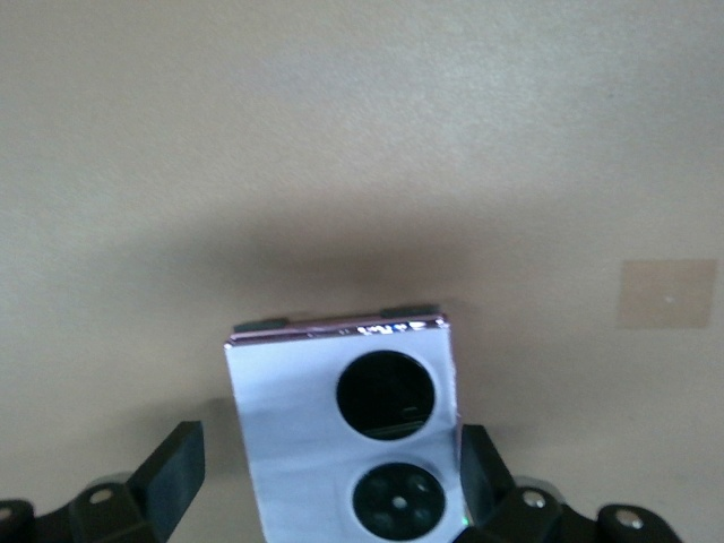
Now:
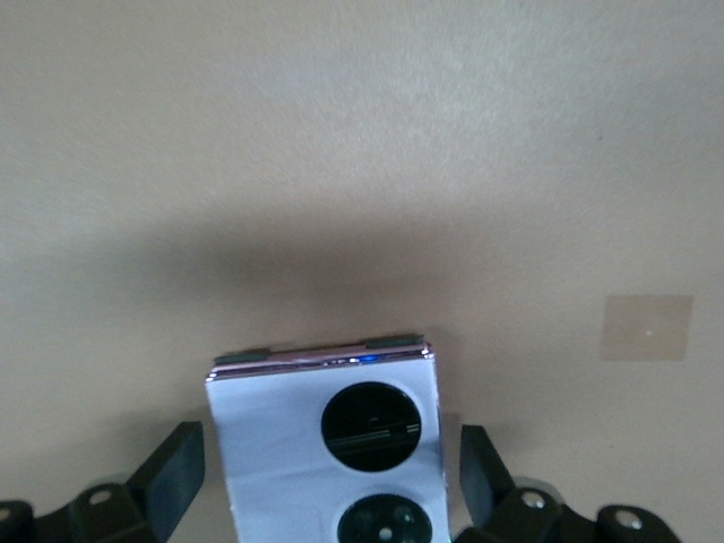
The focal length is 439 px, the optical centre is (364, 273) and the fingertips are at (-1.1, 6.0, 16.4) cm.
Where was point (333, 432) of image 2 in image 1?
[348, 400]
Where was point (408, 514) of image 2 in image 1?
[423, 484]
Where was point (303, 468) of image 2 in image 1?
[319, 436]
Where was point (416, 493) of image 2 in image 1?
[431, 464]
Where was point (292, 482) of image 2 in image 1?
[308, 449]
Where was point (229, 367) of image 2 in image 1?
[247, 334]
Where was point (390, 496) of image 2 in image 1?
[405, 465]
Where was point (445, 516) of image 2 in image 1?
[459, 488]
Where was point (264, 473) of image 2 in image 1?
[281, 439]
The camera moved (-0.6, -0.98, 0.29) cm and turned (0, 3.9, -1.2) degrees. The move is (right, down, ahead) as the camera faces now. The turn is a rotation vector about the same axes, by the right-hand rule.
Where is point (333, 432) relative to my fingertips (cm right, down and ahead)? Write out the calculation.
Same point in image 1: (348, 400)
Lens distortion: small
Corrected for the turn = (348, 400) rotated by (0, -3.9, 1.2) degrees = (315, 400)
Shift in y = 400 - 432 = -32 px
Pixels from centre = 400 - 273 = 127 px
Depth = (focal length · move down - pixels from centre · move ahead) / shift = (439 · (-0.98) - 127 · 0.29) / (-32) = (-430.22 - 36.83) / (-32) = -467.05 / (-32) = 14.6 cm
Right of the camera = (x - centre x) · depth / focal length = (333 - 364) · 14.6 / 439 = -1.0 cm
Down from the camera = (y - centre y) · depth / focal length = (432 - 273) · 14.6 / 439 = 5.3 cm
Offset = (right, down, depth) - fingertips = (-1.0, 5.3, 14.6) - (-1.1, 6.0, 16.4) = (0.1, -0.7, -1.8) cm
Between the fingers? yes
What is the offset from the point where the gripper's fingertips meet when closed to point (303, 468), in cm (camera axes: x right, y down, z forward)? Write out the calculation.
Same point in image 1: (319, 436)
Lens distortion: small
Corrected for the turn = (319, 436) rotated by (0, -3.9, 1.2) degrees = (285, 436)
Shift in y = 436 - 468 = -32 px
Pixels from centre = 436 - 273 = 163 px
Depth = (focal length · move down - pixels from centre · move ahead) / shift = (439 · (-0.98) - 163 · 0.29) / (-32) = (-430.22 - 47.27) / (-32) = -477.49 / (-32) = 14.9 cm
Right of the camera = (x - centre x) · depth / focal length = (303 - 364) · 14.9 / 439 = -2.1 cm
Down from the camera = (y - centre y) · depth / focal length = (468 - 273) · 14.9 / 439 = 6.6 cm
Offset = (right, down, depth) - fingertips = (-2.1, 6.6, 14.9) - (-1.1, 6.0, 16.4) = (-1.0, 0.6, -1.5) cm
Between the fingers? yes
